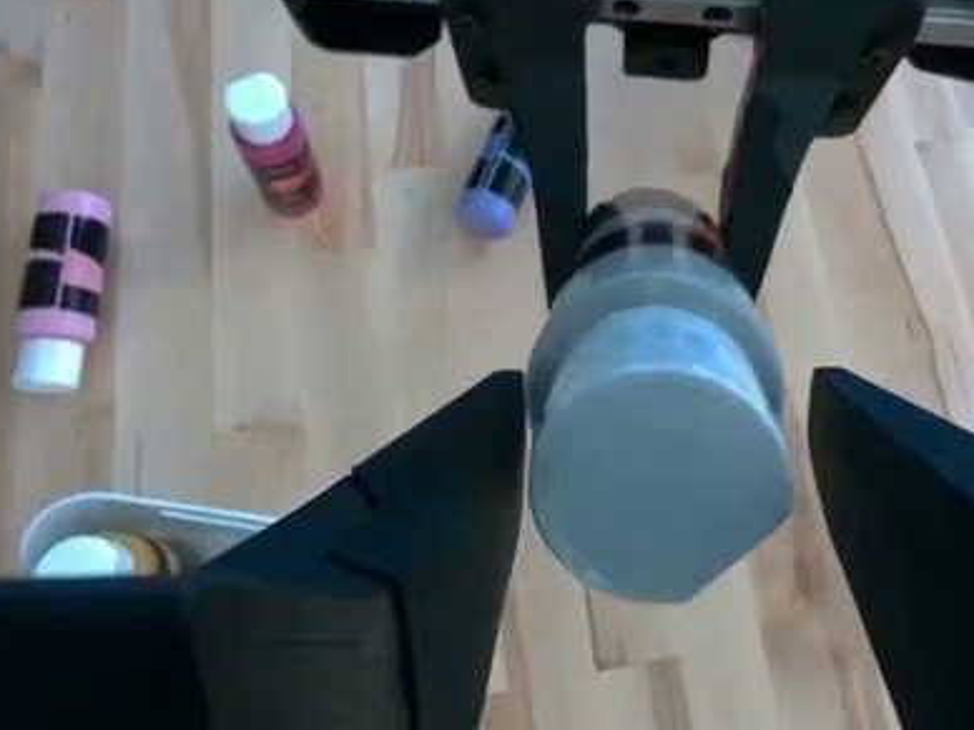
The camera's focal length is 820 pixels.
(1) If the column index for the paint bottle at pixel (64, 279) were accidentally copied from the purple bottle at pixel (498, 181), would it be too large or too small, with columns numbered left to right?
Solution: Too large
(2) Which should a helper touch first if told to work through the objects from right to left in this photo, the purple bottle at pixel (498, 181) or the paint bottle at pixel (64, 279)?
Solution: The purple bottle
